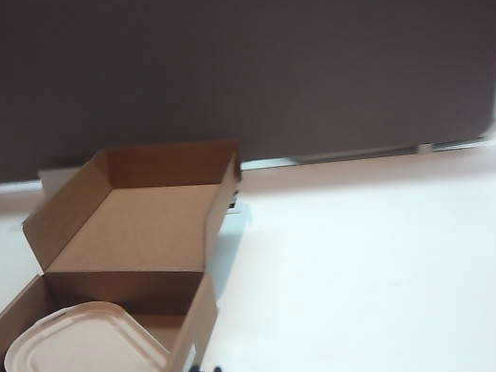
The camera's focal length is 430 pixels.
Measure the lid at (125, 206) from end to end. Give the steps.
True size ≈ 21.8 cm
Edges: (41, 207), (227, 205)
Apparent size = sqrt((227 - 41)^2 + (207 - 205)^2) = 186 px
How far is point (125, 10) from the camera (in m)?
0.652
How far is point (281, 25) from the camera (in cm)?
65.0
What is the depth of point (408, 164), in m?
0.733
